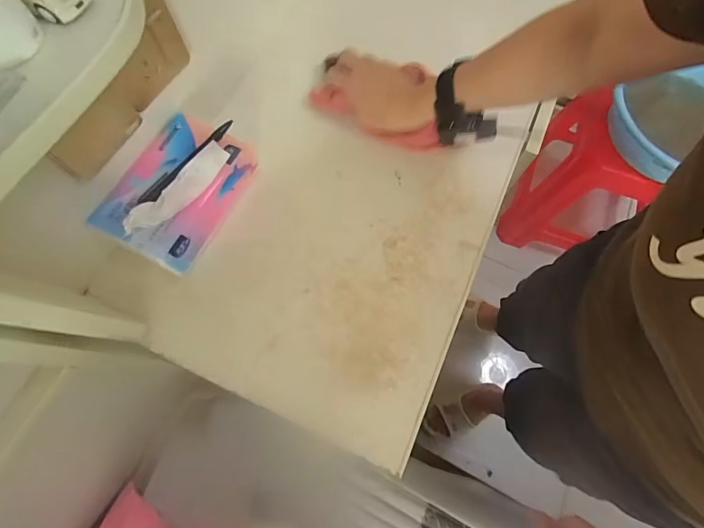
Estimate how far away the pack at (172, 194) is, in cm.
43.9
